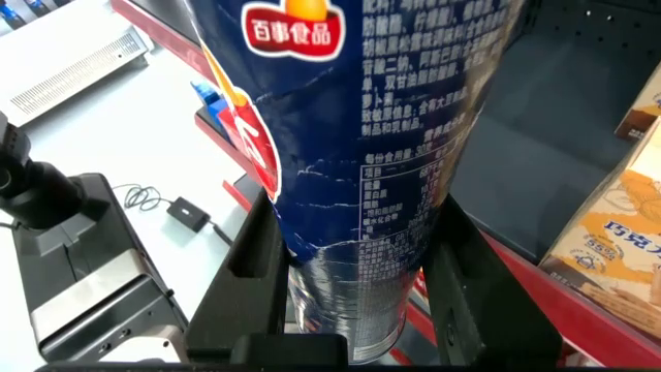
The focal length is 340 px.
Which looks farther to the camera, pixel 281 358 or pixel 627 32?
pixel 627 32

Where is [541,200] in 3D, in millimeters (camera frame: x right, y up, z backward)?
(188, -16, -291)

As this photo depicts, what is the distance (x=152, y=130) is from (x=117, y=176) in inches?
11.62

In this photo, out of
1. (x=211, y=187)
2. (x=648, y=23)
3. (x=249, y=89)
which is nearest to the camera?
(x=249, y=89)

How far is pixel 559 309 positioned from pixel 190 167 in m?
1.576

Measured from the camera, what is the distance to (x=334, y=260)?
8.6 centimetres

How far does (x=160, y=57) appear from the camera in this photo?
6.947 ft

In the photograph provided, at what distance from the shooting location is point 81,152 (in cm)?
184.0

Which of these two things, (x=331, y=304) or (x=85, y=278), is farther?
(x=85, y=278)

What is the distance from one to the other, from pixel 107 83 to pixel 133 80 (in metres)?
0.196

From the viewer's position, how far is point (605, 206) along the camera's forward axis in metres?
0.173

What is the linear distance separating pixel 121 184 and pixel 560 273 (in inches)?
72.05

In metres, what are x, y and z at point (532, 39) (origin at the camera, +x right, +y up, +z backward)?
(0.243, 0.169, -0.391)

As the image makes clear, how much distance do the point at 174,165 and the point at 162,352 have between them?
54.70 inches

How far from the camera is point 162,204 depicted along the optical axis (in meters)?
1.520

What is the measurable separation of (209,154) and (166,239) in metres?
0.434

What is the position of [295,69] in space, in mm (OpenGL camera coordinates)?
(-4, 16, -49)

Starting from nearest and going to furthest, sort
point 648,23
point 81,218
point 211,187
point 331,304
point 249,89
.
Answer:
1. point 249,89
2. point 331,304
3. point 648,23
4. point 81,218
5. point 211,187

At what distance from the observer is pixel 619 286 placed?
20.5cm

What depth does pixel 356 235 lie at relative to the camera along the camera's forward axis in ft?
0.251

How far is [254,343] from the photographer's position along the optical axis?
0.212 feet

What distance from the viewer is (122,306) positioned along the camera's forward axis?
1.352 ft

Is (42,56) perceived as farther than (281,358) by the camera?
Yes
